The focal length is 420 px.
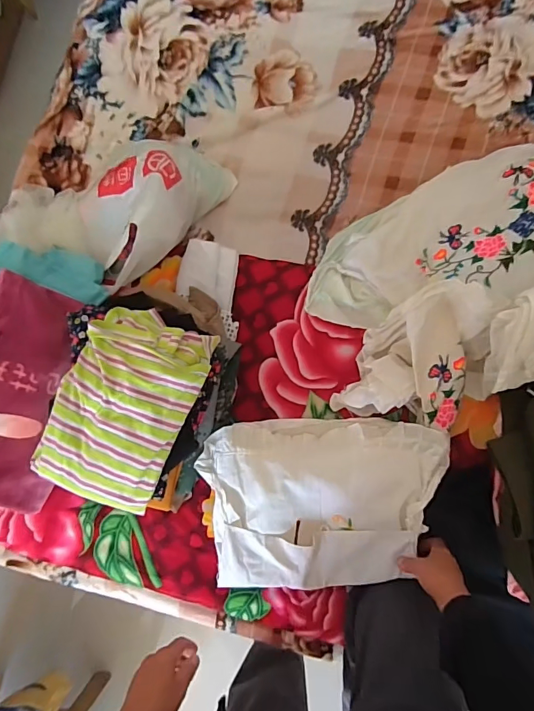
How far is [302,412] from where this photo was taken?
2.366ft

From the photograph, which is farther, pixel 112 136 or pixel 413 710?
pixel 112 136

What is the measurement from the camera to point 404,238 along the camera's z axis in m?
0.775

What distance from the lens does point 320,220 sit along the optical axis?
849 mm

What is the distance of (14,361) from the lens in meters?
0.633

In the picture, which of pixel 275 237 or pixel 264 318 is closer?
pixel 264 318

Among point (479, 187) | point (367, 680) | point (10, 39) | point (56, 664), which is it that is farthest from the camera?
point (10, 39)

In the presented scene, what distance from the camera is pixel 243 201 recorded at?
0.871 m

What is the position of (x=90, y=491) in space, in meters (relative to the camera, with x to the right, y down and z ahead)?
(-0.237, 0.183, 0.567)

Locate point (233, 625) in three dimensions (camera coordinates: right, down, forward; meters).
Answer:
(-0.062, 0.502, 0.782)

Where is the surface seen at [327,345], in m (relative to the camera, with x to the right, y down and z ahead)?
(0.108, -0.018, 0.751)

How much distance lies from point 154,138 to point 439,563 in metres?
0.926

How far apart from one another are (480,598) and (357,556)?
19.2 centimetres

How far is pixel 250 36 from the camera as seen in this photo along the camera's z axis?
0.895 m

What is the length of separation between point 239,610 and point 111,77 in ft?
3.564

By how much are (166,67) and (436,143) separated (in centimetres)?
58.7

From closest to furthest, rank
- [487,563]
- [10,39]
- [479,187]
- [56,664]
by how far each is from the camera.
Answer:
[487,563]
[479,187]
[56,664]
[10,39]

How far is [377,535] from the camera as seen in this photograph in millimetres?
653

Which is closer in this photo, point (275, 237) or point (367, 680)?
point (367, 680)

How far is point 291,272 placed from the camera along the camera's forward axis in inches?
31.12

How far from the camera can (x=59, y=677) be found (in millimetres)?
1071

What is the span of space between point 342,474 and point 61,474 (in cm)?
40.3

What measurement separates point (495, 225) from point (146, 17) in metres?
0.845
